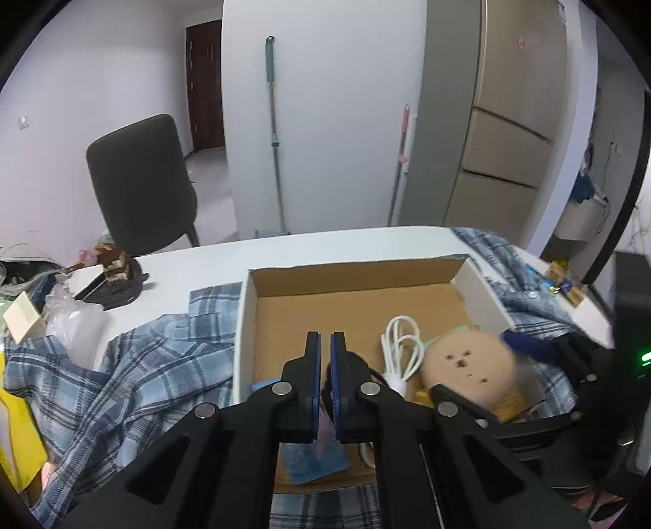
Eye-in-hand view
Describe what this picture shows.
A black gripper reaches over a white table holding an open cardboard box with a coiled white cable and a round tan item with a face, with a blue plaid cloth around the box and a dark chair behind the table.

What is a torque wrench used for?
It tightens nuts and bolts to a specific torque.

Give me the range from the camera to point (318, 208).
1374 millimeters

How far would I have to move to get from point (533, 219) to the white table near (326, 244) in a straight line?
1464 millimeters

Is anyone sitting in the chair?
No, it's empty.

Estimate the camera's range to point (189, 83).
2438 millimeters

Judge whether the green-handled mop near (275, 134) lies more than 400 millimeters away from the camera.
yes

